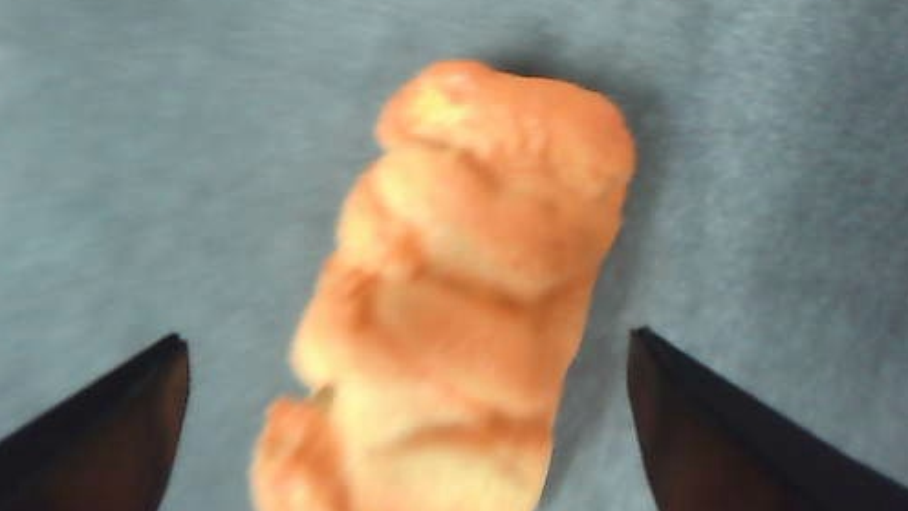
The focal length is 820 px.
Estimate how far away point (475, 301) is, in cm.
16.3
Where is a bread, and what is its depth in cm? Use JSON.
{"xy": [447, 330], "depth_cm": 16.0}
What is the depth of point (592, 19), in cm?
20.3
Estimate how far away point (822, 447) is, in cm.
8.7
